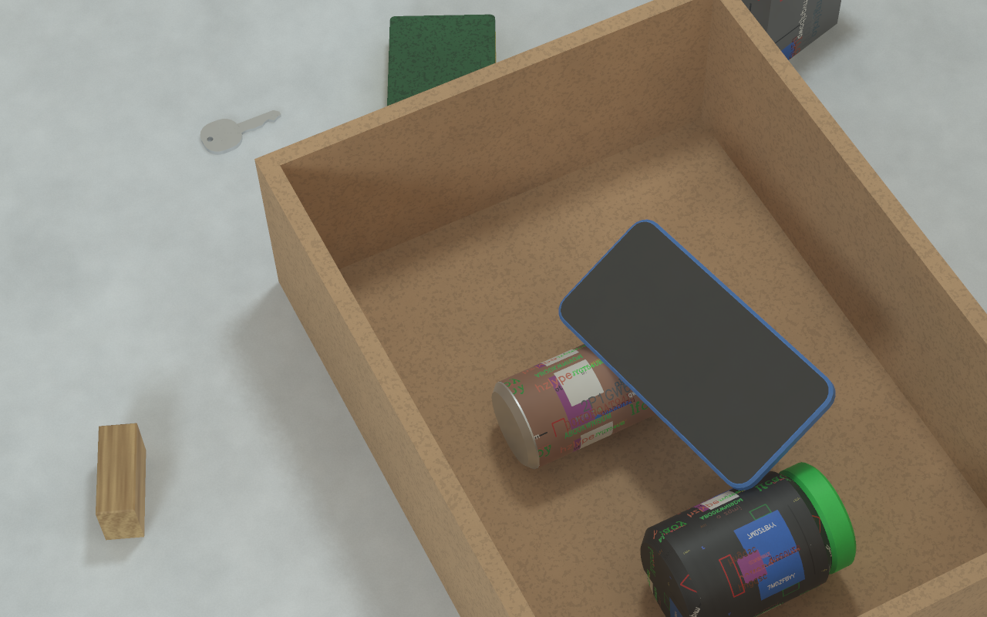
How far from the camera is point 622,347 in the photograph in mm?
1092

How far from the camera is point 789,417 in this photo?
1039mm

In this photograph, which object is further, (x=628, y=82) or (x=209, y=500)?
(x=628, y=82)

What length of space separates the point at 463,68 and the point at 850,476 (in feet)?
1.188

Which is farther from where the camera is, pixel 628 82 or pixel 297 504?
pixel 628 82

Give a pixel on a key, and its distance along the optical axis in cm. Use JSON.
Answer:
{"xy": [232, 132], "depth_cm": 126.3}

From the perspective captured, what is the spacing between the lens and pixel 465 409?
1.144 metres

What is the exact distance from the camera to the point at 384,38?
4.294 feet

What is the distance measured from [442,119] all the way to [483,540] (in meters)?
0.281

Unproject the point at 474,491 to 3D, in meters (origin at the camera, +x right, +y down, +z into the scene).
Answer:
(-0.011, 0.103, 1.114)

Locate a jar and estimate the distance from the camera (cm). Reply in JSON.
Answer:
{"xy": [749, 547], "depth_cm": 101.9}

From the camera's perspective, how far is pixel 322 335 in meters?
1.126

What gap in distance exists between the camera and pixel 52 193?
1.243m

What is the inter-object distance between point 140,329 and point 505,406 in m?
0.239

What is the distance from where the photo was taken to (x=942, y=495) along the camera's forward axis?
1.106 m

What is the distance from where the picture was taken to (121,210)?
1.234 meters

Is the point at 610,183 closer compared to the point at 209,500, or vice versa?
the point at 209,500

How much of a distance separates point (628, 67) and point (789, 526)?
31.0cm

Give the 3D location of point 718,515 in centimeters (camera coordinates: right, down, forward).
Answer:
(11.7, 10.8, 103.0)
